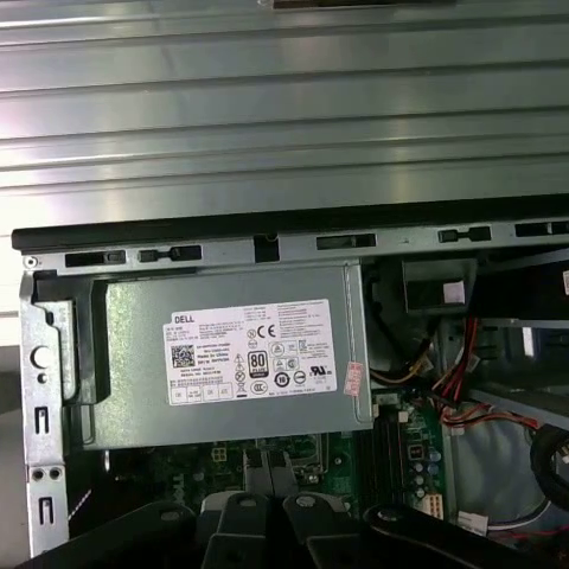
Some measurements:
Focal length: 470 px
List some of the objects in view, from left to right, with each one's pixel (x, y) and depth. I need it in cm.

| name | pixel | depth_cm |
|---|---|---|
| grey metal bracket | [42, 368] | 20.0 |
| green motherboard | [400, 459] | 34.8 |

